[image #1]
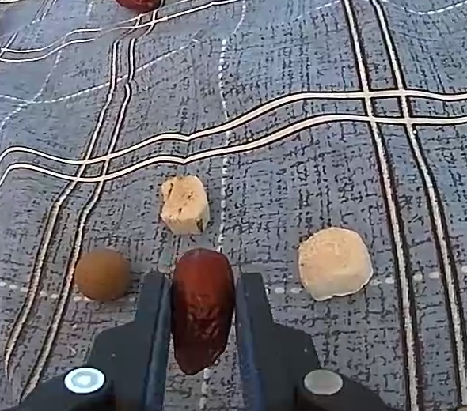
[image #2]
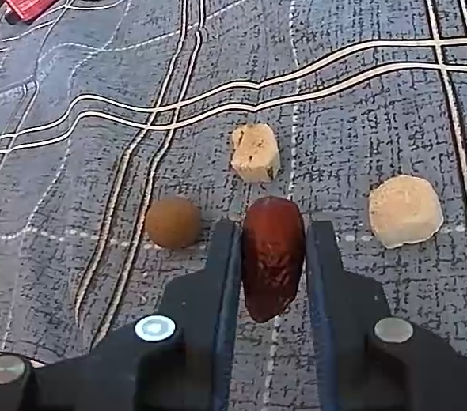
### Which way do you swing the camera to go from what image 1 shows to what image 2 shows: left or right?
Left.

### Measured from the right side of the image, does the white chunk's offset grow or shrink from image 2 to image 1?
Grow.

